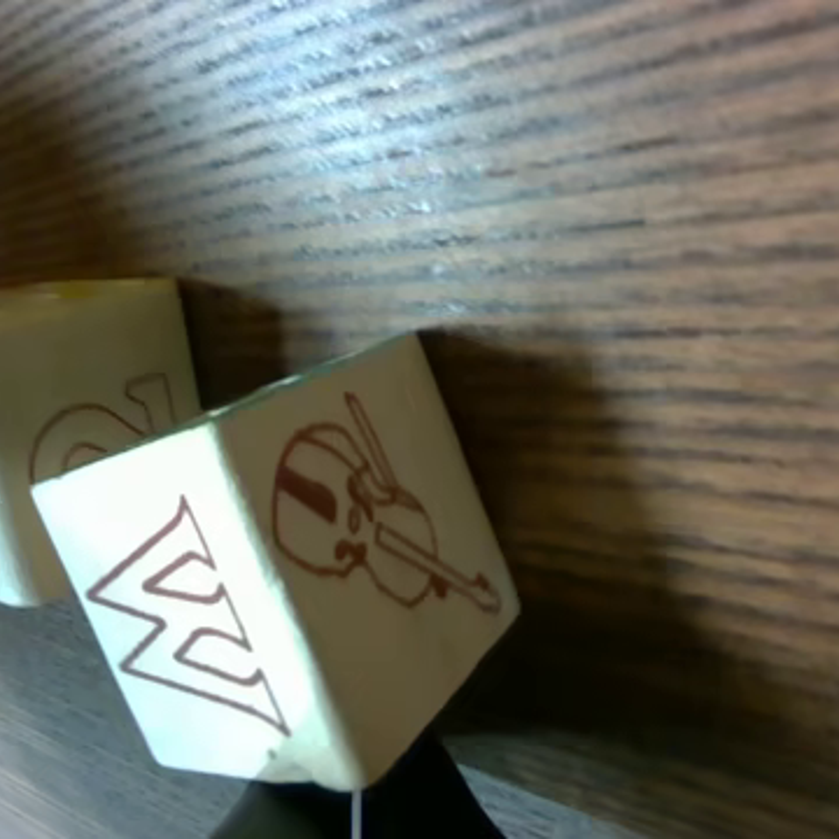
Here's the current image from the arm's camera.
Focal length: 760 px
Question: Quick one: is the cube at (283, 560) under 19 mm wide?
Answer: no

